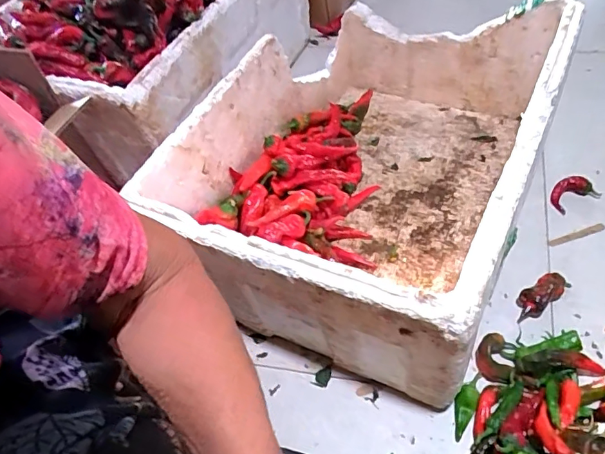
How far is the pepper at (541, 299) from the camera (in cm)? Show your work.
Opposite edges: (517, 322), (565, 279)
Physical span ~ 9.3 cm
Span in the image = sqrt((565 - 517)**2 + (322 - 279)**2) = 64 px
Focal length ~ 480 px
Distance = focal length * physical span / span in the image = 480 * 9.3 / 64 = 69.8 cm
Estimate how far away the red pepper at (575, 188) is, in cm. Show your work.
Opposite edges: (550, 203), (591, 182)
Physical span ~ 7.7 cm
Span in the image = sqrt((591 - 550)**2 + (203 - 182)**2) = 46 px
Distance = focal length * physical span / span in the image = 480 * 7.7 / 46 = 80.3 cm
